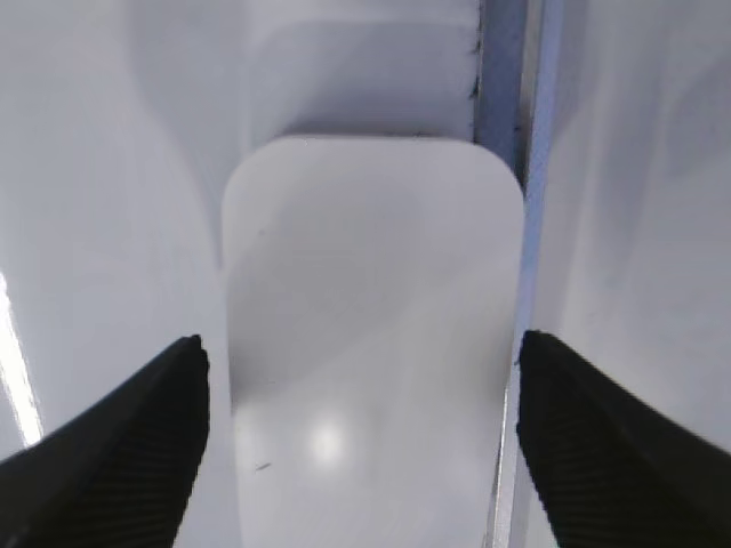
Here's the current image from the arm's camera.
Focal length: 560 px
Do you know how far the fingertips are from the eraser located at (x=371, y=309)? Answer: About 1.5 cm
